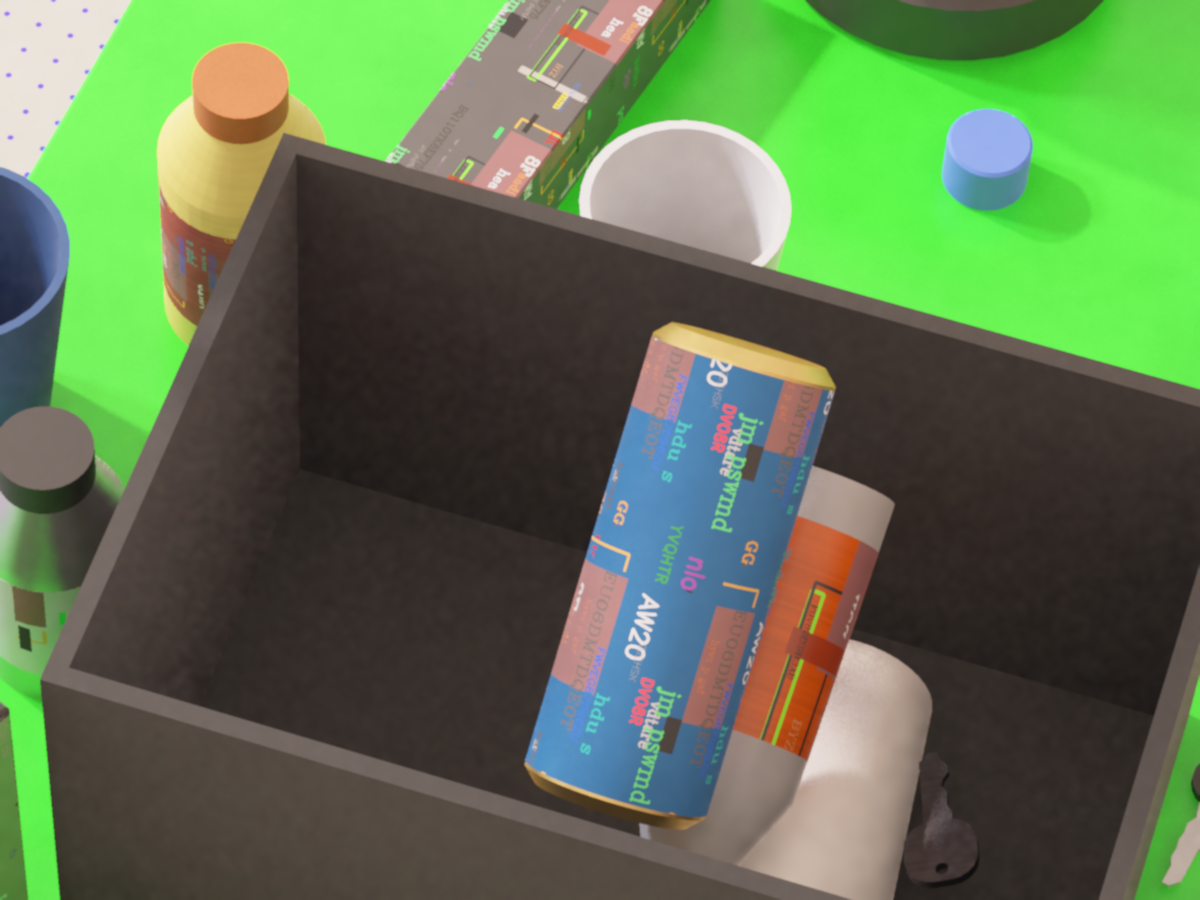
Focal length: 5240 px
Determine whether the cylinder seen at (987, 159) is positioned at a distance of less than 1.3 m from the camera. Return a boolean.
False
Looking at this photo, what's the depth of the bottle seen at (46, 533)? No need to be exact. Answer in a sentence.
It's 1.6 m away.
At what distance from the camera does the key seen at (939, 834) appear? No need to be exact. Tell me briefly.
Depth: 1.6 m.
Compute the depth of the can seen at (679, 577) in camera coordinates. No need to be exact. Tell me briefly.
About 1.4 m from the camera.
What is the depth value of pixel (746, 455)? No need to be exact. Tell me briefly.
Maybe 1.4 m.
